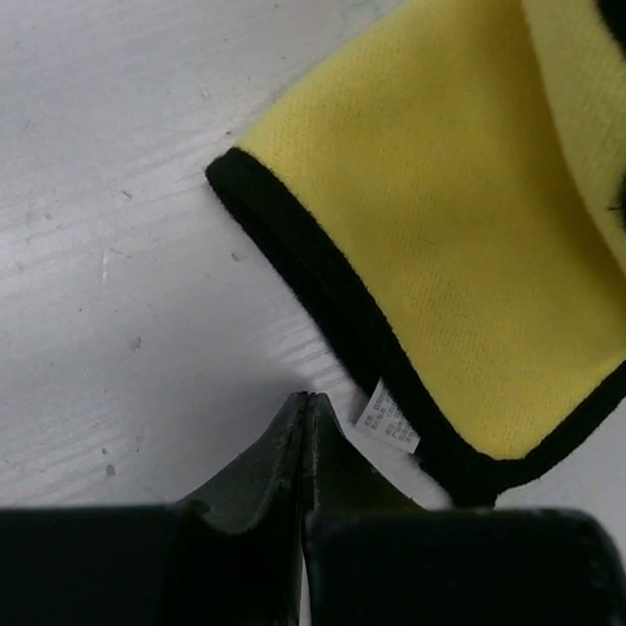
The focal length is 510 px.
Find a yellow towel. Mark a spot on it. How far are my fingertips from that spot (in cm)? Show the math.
Where the fingertips would meet: at (310, 401), depth ≈ 14.8 cm
Yellow towel: at (427, 188), depth ≈ 14.8 cm
Ahead = object depth − fingertip depth = 14.8 − 14.8 = 0.0 cm
Right of the fingertips ≈ 3.4 cm
Down from the fingertips ≈ -6.2 cm
Distance = √(ahead² + right² + down²) = √(0.0² + 3.4² + (-6.2)²) = 7.1 cm
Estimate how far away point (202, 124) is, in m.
0.139
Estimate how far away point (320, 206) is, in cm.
13.6
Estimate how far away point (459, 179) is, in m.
0.151
